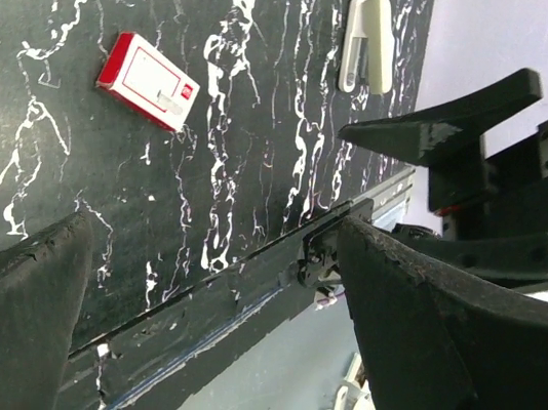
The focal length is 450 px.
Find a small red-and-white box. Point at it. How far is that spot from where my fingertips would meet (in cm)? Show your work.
Where the fingertips would meet: at (212, 221), depth ≈ 14.9 cm
Small red-and-white box: at (142, 79), depth ≈ 27.7 cm
Ahead = object depth - fingertip depth = 27.7 - 14.9 = 12.8 cm
Right of the fingertips ≈ -4.6 cm
Down from the fingertips ≈ -7.3 cm
Distance = sqrt(ahead^2 + right^2 + down^2) = sqrt(12.8^2 + (-4.6)^2 + (-7.3)^2) = 15.4 cm
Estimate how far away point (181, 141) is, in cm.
34.0
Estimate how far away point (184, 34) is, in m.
0.316
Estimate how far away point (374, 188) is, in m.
0.699
